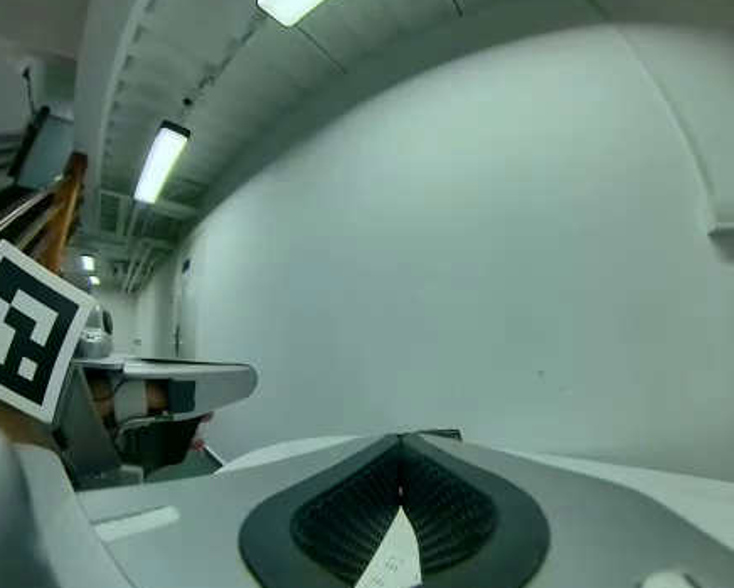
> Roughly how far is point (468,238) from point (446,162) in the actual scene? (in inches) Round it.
11
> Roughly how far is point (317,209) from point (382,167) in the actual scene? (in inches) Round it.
15
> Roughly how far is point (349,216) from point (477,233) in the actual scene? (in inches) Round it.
21
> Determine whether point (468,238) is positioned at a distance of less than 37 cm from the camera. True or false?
false
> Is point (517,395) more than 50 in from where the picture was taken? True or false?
false
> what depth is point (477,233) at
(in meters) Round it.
0.68
